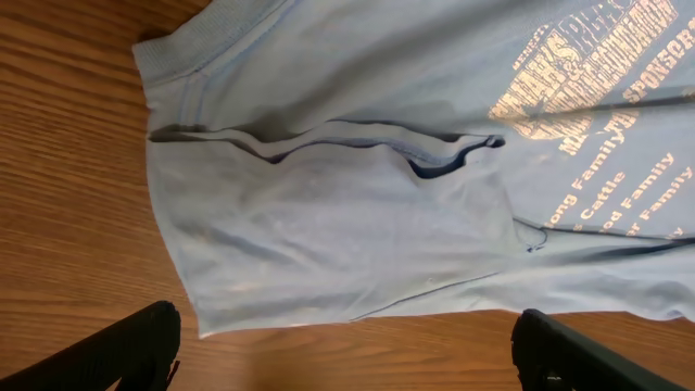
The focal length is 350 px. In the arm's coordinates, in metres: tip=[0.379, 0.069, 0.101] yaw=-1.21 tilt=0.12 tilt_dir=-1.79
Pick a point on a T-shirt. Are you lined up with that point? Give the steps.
T-shirt: pixel (420, 155)
Spot straight below the gripper: (328, 158)
Error right in the image ~ 0.051 m
Error up in the image ~ 0.000 m
Image right, in the arm's axes = (cos(yaw), sin(yaw)) = (cos(-1.21), sin(-1.21)) = (0.353, -0.936)
Image up, in the arm's axes = (-sin(yaw), cos(yaw)) = (0.936, 0.353)
Move = error right * image right + error up * image up = 0.051 * (0.353, -0.936) + 0.000 * (0.936, 0.353) = (0.018, -0.048) m
Target = tip + move = (0.379, 0.069) + (0.018, -0.048) = (0.397, 0.021) m
Length of the move = sqrt(0.018**2 + (-0.048)**2) = 0.051 m
Lined up (within 0.02 m)? 0.051 >= 0.02, so no
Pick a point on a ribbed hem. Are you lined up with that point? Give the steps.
Ribbed hem: pixel (172, 55)
Spot straight below the gripper: (328, 158)
Error right in the image ~ -0.069 m
Error up in the image ~ 0.053 m
Image right, in the arm's axes = (cos(yaw), sin(yaw)) = (cos(-1.21), sin(-1.21)) = (0.353, -0.936)
Image up, in the arm's axes = (-sin(yaw), cos(yaw)) = (0.936, 0.353)
Move = error right * image right + error up * image up = -0.069 * (0.353, -0.936) + 0.053 * (0.936, 0.353) = (0.025, 0.083) m
Target = tip + move = (0.379, 0.069) + (0.025, 0.083) = (0.404, 0.152) m
Length of the move = sqrt(0.025**2 + 0.083**2) = 0.087 m
Lined up (within 0.02 m)? 0.087 >= 0.02, so no
